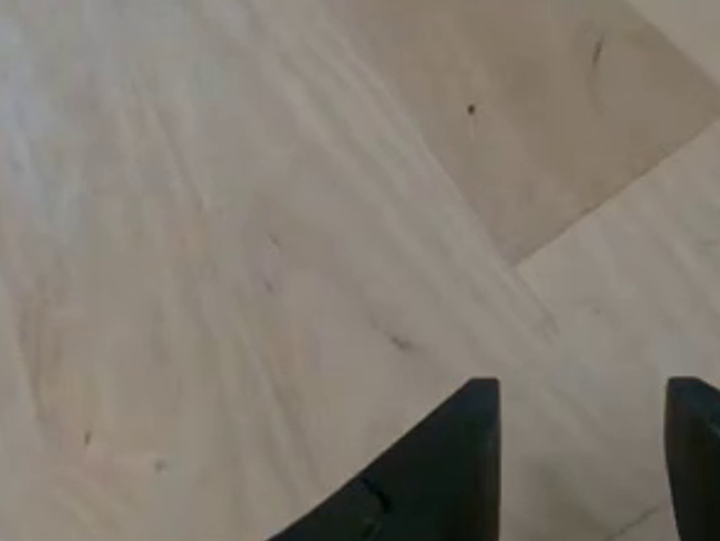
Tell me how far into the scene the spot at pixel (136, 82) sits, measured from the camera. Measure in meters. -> About 0.203 meters.
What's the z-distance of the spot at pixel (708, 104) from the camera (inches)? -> It's roughly 5.2 inches from the lens.
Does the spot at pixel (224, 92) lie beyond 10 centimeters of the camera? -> Yes.
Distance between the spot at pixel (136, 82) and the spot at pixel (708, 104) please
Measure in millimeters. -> About 135 millimeters apart.
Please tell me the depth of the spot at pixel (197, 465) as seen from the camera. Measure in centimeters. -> It's about 14.7 centimeters away.
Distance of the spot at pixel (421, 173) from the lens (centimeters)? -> That's 15.2 centimeters.
